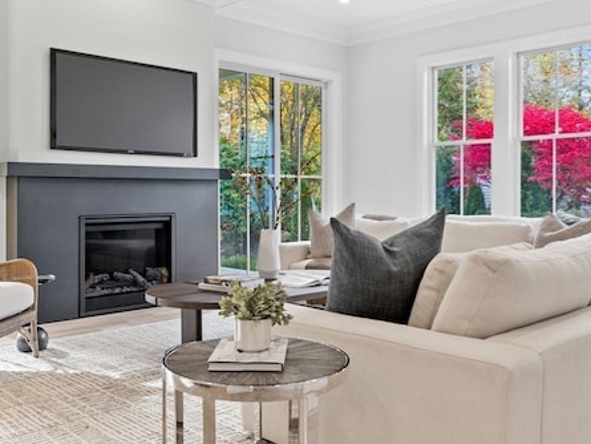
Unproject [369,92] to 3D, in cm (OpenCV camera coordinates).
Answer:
(82, -143, 688)

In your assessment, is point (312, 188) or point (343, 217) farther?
point (312, 188)

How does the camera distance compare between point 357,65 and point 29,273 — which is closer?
point 29,273

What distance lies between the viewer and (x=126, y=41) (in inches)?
196

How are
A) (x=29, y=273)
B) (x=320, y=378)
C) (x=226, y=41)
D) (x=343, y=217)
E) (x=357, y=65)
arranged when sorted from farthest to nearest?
1. (x=357, y=65)
2. (x=226, y=41)
3. (x=343, y=217)
4. (x=29, y=273)
5. (x=320, y=378)

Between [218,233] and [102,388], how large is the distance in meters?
2.82

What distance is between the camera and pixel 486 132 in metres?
6.00

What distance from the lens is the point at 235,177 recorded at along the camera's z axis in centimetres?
572

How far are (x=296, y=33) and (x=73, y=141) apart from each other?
2846mm

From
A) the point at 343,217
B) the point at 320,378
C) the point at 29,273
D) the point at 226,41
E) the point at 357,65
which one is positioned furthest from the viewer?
the point at 357,65

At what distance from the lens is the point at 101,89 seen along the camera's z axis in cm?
484

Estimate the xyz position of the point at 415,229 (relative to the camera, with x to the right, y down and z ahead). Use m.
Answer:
(0.41, 0.02, 2.16)

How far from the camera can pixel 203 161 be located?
562 cm

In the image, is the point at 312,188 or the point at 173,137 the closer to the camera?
the point at 173,137

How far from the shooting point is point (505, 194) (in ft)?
19.1

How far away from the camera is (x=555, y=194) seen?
5.52 meters

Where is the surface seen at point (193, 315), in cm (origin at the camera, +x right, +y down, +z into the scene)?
(-52, 48, 325)

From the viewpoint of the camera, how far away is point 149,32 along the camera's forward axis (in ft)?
16.8

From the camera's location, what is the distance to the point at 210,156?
223 inches

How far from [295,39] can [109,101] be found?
2.41m

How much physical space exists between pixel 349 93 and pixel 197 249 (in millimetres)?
2723

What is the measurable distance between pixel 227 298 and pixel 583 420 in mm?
1136

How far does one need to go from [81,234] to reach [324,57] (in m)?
3.41
